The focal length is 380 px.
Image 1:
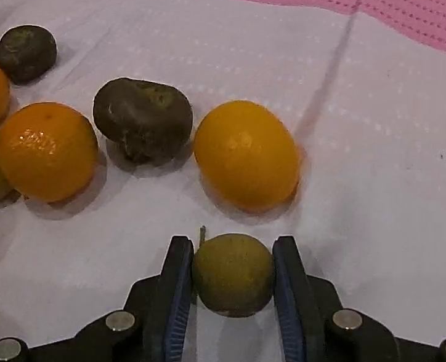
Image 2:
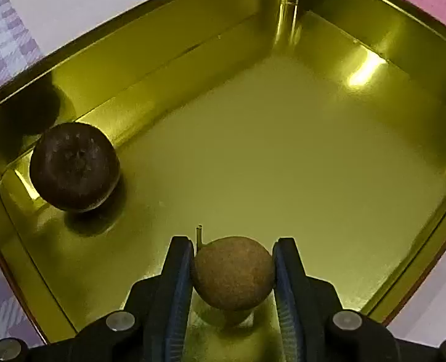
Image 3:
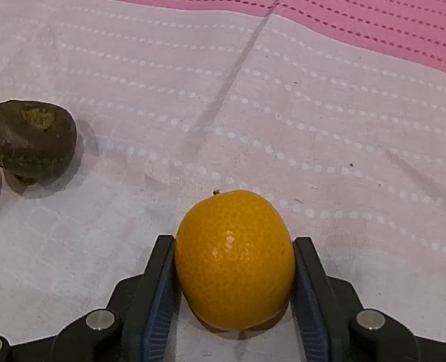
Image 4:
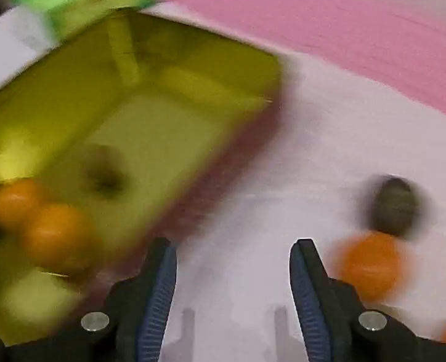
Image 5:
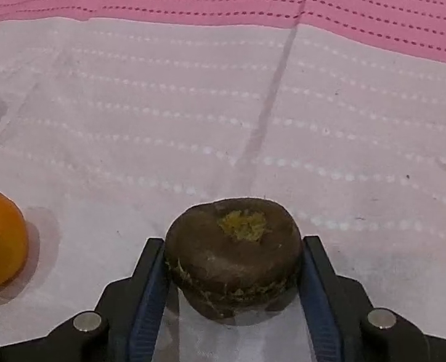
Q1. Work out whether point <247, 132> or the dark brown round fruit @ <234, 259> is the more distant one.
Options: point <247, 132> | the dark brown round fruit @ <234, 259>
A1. point <247, 132>

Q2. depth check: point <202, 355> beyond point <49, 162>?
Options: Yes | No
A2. No

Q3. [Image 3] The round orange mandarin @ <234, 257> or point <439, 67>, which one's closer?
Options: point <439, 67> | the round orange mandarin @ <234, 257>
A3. the round orange mandarin @ <234, 257>

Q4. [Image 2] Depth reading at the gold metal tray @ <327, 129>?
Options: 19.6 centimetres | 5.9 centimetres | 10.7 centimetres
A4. 19.6 centimetres

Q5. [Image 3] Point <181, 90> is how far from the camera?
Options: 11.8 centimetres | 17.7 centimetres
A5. 17.7 centimetres

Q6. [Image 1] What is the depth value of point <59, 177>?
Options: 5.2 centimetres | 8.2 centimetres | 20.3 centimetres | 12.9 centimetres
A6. 12.9 centimetres

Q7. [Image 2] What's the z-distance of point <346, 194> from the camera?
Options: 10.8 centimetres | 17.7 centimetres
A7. 17.7 centimetres

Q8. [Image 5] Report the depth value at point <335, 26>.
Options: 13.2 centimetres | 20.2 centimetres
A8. 20.2 centimetres

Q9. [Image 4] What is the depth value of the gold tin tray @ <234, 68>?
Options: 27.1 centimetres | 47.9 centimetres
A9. 27.1 centimetres

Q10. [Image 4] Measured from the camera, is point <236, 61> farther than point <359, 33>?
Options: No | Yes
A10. No

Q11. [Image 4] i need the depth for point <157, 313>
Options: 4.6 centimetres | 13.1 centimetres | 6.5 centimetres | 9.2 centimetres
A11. 9.2 centimetres

